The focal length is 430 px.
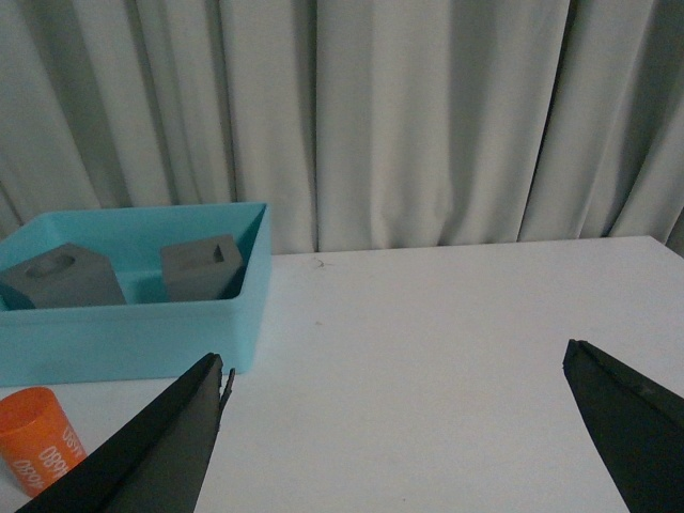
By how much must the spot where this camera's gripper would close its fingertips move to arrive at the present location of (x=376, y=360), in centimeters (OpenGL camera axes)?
(3.0, -8.7, -36.9)

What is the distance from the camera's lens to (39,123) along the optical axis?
0.536m

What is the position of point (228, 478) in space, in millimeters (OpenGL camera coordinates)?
(-96, -183, -356)

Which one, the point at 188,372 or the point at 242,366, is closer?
the point at 188,372

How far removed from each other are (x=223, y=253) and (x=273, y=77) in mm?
224

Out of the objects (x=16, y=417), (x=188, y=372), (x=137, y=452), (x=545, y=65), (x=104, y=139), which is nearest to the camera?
(x=137, y=452)

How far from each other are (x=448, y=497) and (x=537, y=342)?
0.745ft

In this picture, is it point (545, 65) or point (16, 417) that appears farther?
point (545, 65)

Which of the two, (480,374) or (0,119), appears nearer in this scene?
(480,374)

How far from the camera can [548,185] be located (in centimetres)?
62.3

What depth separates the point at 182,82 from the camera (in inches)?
20.12

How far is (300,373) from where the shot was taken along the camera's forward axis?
1.496 ft

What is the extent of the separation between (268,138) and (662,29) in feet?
1.668

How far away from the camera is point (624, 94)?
55.9 cm

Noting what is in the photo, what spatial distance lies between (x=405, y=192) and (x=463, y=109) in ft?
0.458

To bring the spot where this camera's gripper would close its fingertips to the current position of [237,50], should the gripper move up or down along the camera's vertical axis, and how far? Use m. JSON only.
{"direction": "up", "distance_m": 0.268}

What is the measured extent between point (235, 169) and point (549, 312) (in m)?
0.456

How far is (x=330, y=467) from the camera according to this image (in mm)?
362

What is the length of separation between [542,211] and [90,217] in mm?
662

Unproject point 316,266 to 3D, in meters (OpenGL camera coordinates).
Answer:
(-0.039, -0.007, -0.639)

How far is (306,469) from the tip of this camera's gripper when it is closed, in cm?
30.5

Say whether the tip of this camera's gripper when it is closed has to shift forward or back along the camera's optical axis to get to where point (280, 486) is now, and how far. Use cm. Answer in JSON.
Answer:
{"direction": "forward", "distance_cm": 24.8}

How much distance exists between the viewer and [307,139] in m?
0.574

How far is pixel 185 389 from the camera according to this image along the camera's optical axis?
0.084m

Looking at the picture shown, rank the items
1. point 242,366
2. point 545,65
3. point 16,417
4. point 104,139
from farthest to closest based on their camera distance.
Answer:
1. point 104,139
2. point 545,65
3. point 242,366
4. point 16,417

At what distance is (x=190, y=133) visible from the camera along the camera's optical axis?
0.551 m

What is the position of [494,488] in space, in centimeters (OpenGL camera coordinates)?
(12.3, -18.4, -34.2)
